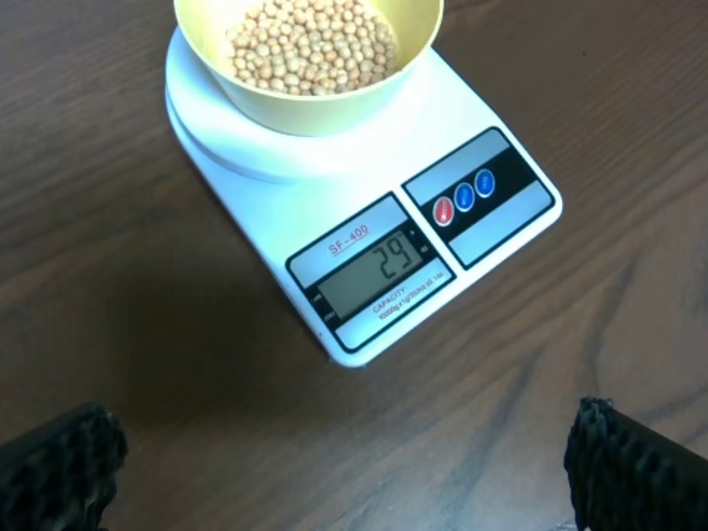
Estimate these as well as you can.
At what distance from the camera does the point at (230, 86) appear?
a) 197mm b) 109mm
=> a
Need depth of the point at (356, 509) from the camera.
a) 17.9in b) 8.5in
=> b
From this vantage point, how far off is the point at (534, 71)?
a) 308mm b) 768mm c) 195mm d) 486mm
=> a
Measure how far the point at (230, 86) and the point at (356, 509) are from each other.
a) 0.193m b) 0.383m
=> a
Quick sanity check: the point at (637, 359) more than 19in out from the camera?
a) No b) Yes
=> a
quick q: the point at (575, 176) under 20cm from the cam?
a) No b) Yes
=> a
